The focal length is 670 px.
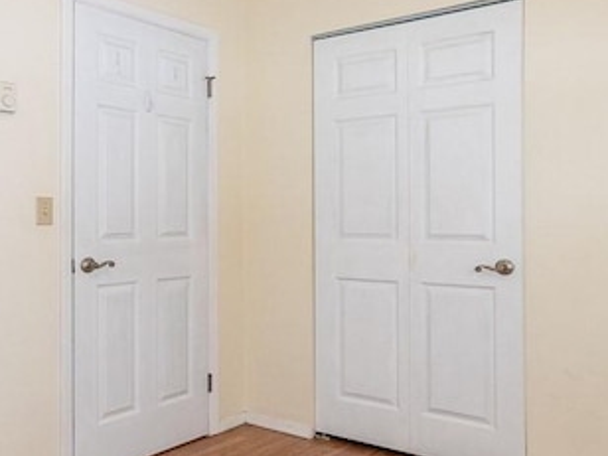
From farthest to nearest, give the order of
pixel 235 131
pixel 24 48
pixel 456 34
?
pixel 235 131, pixel 456 34, pixel 24 48

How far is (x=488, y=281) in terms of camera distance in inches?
123

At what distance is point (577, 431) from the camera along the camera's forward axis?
2.94m

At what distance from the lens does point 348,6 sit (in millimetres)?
3459

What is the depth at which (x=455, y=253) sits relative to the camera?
3.21m

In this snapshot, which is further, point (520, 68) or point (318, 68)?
point (318, 68)

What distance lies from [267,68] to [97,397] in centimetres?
199

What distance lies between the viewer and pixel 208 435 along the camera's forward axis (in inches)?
142

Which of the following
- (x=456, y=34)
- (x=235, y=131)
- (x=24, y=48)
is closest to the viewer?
(x=24, y=48)

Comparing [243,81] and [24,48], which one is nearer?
[24,48]

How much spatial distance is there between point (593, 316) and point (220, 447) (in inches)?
73.0

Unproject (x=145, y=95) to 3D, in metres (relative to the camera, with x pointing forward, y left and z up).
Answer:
(3.17, 0.78, 0.65)

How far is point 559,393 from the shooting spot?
297cm

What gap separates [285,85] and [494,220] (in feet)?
4.42

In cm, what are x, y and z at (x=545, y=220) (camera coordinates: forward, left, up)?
(298, -101, 4)

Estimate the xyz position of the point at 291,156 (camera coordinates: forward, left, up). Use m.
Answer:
(3.69, 0.08, 0.40)

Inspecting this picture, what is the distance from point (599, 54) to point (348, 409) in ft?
6.68

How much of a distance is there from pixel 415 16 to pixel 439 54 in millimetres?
230

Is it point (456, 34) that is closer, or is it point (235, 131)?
point (456, 34)

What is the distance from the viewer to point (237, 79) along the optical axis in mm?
3775

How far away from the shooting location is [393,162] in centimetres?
335

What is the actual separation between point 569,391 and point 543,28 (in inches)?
60.0

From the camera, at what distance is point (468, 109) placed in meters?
3.14
